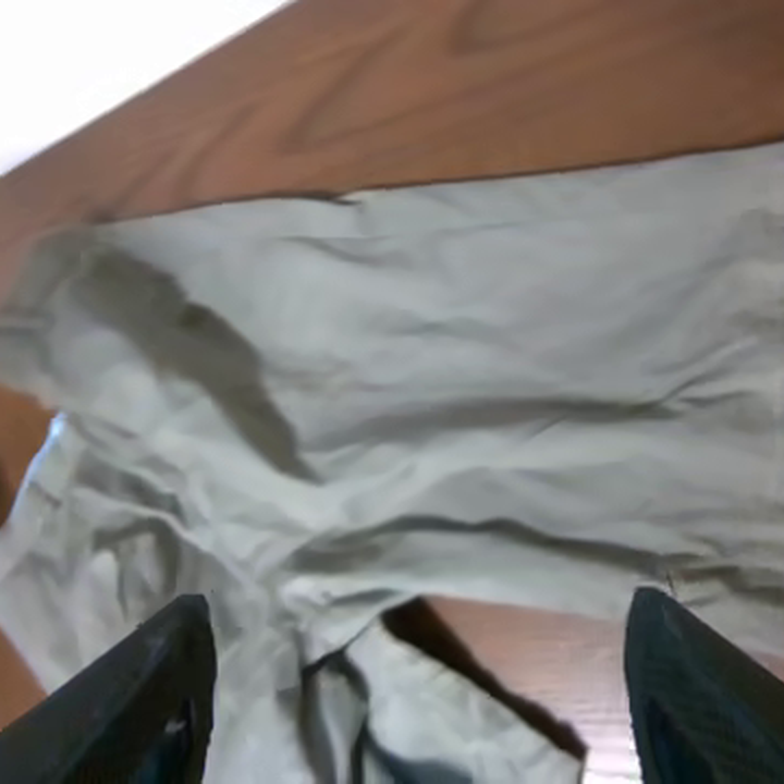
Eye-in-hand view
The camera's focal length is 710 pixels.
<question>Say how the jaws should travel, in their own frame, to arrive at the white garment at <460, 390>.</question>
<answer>Right 2.4 centimetres, then down 9.7 centimetres, then forward 29.5 centimetres.</answer>
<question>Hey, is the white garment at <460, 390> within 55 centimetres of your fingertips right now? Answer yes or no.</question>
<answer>Yes.</answer>
